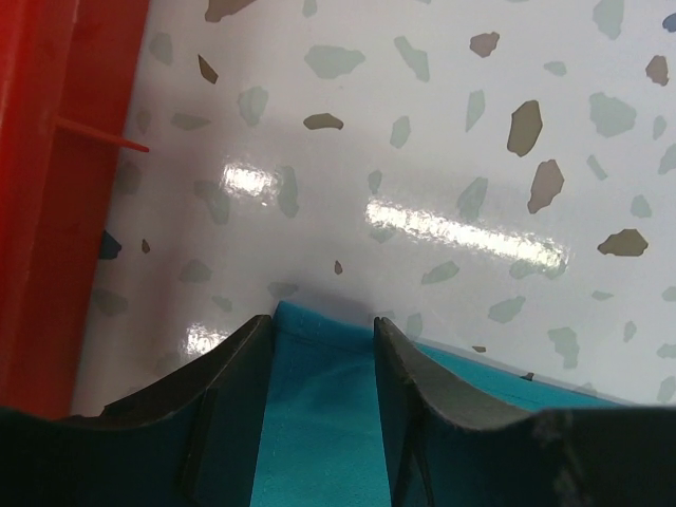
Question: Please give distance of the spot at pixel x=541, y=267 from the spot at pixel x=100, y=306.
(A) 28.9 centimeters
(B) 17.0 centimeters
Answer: B

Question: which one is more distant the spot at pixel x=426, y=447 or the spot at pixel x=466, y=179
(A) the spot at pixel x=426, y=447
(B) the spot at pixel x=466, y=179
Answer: B

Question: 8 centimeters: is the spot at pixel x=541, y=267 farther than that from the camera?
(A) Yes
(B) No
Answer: A

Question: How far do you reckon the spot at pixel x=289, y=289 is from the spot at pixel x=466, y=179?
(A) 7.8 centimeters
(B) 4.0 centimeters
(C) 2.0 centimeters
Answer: A

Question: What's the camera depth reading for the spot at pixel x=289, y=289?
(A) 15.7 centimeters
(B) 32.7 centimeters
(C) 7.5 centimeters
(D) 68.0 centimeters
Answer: A

